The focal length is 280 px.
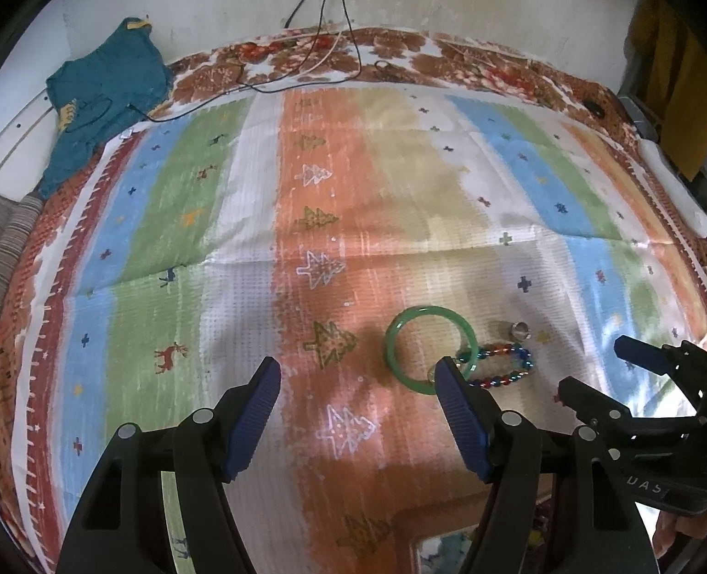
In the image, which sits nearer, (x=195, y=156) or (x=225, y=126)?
(x=195, y=156)

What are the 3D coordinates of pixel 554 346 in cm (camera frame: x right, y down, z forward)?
(18.7, 5.5, 21.0)

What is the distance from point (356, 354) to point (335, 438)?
0.215 feet

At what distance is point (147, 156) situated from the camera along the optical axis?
344 millimetres

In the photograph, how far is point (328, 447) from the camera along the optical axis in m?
0.17

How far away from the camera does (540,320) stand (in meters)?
0.23

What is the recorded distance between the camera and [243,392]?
0.09 metres

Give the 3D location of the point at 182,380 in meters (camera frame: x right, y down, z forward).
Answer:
(-0.137, 0.074, 0.187)

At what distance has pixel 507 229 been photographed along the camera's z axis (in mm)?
273

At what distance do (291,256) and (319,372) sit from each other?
0.11 m

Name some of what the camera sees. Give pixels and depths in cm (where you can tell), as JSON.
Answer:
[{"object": "teal garment", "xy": [103, 94]}, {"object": "multicoloured bead bracelet", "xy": [514, 350]}, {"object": "open pink jewelry box", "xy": [444, 516], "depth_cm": 14.6}, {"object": "green bangle", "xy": [398, 352]}, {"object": "striped patterned cloth", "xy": [307, 195], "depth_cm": 29.1}]

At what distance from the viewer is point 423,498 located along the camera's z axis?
0.513ft

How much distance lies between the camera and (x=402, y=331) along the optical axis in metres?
0.22

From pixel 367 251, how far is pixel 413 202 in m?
0.09

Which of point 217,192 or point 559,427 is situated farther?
point 217,192

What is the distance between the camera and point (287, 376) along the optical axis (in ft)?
0.64

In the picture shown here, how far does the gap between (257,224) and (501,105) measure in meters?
0.59

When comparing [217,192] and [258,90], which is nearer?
[217,192]
